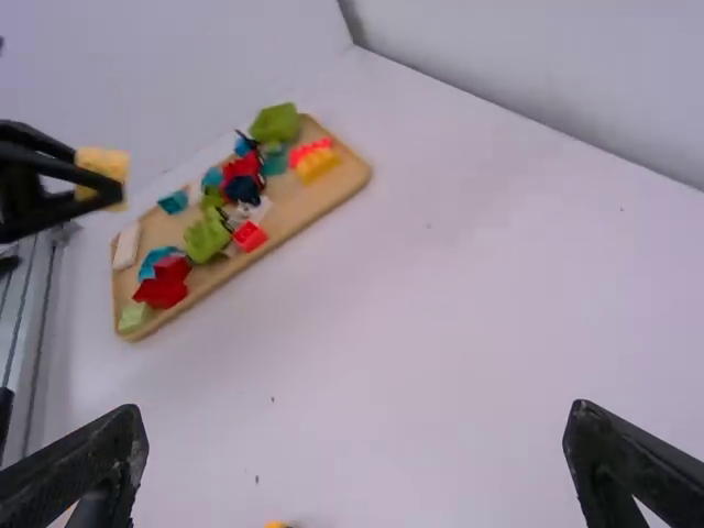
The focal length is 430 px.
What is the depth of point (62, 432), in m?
0.47
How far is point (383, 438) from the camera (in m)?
0.33
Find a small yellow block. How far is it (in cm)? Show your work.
Pixel: (321, 160)
Opposite edges: (299, 175), (333, 151)
Size in the image = sqrt((333 - 299)^2 + (175 - 151)^2) = 42 px
Actual size: about 5.6 cm
Depth = focal length * actual size / size in the image = 430 * 5.6 / 42 = 57.3 cm
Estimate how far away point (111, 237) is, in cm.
71.7
